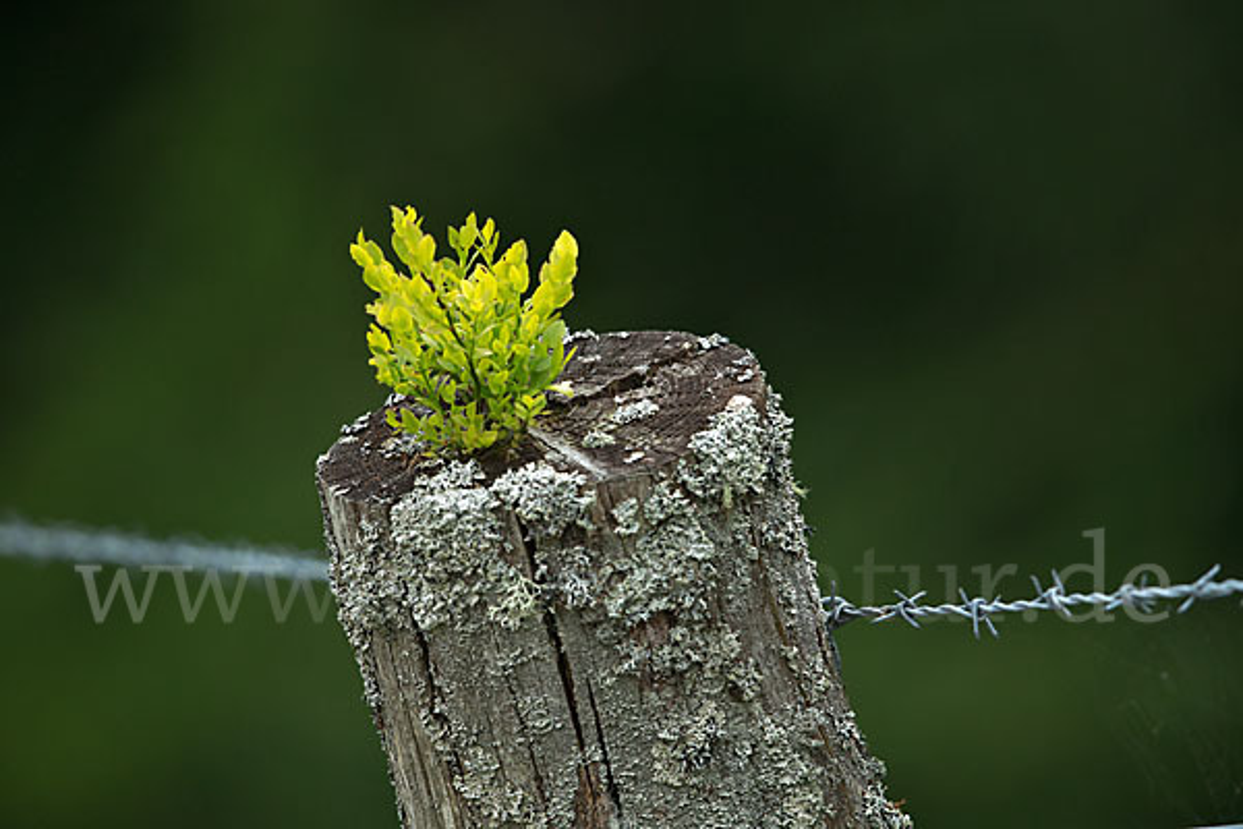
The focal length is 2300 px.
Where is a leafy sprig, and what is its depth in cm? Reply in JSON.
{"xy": [467, 330], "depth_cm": 73.2}
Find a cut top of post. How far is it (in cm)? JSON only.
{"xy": [581, 427], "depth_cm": 75.6}
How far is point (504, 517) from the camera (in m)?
0.704
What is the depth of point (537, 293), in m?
0.743
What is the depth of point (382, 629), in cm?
72.5
